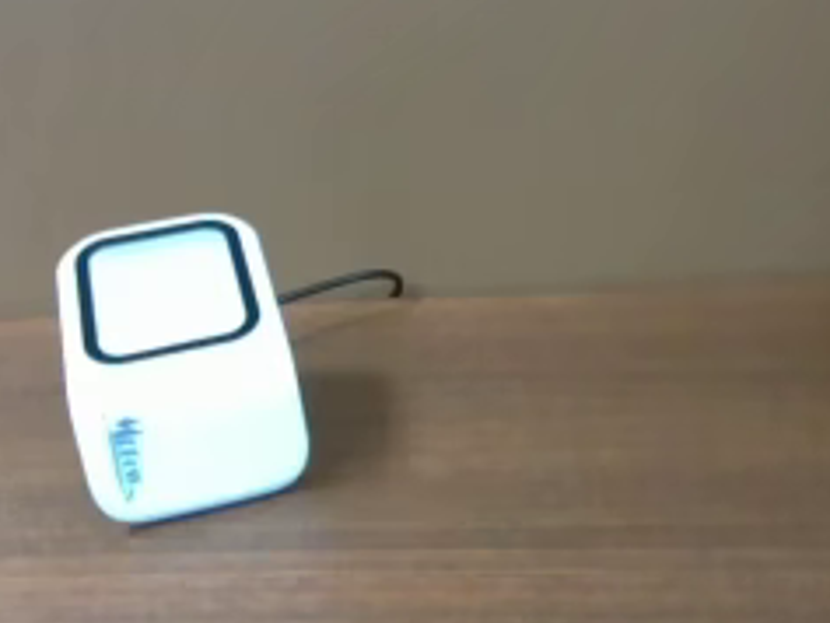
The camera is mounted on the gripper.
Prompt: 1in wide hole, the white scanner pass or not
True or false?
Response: false

